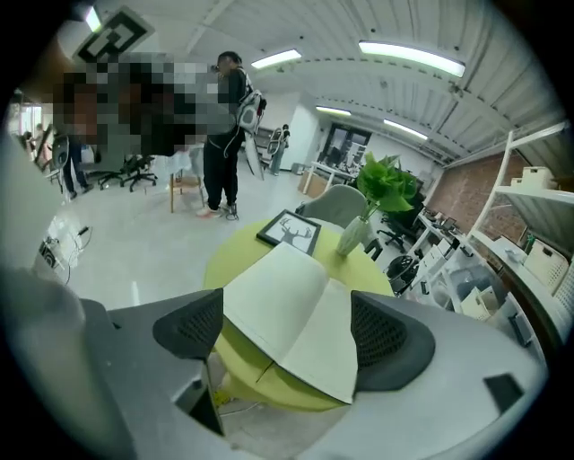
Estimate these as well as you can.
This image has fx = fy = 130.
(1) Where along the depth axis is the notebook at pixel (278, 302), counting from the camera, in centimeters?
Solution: around 21 centimeters
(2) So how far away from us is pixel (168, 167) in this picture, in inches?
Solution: around 38 inches
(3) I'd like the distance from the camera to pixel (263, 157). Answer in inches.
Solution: around 167 inches
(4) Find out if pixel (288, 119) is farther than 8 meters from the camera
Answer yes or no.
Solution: no
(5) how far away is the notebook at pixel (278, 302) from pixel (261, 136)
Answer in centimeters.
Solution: around 490 centimeters
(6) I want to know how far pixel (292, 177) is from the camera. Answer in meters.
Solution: around 4.24 meters
